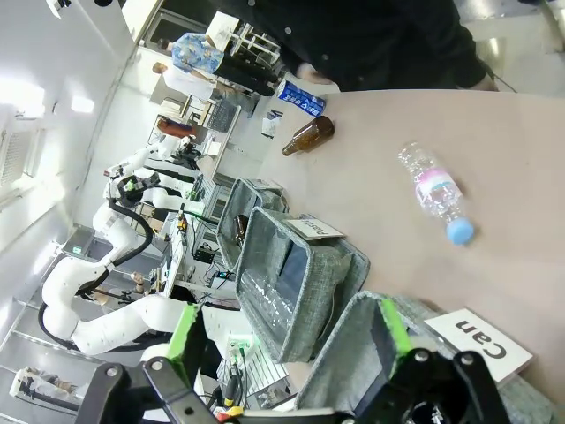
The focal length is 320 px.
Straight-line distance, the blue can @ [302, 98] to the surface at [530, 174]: 61 cm.
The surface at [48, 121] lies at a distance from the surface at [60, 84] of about 47 cm.
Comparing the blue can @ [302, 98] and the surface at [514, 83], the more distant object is the surface at [514, 83].
